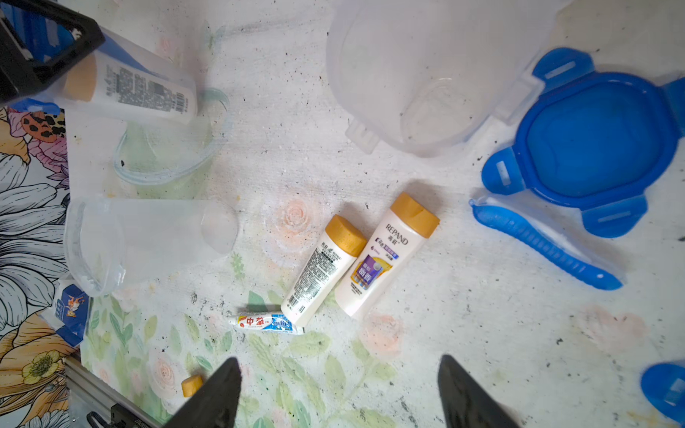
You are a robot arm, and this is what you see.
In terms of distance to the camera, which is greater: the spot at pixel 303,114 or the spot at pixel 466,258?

the spot at pixel 303,114

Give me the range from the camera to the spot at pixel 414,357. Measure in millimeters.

253 mm

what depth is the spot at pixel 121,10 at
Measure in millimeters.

395 mm

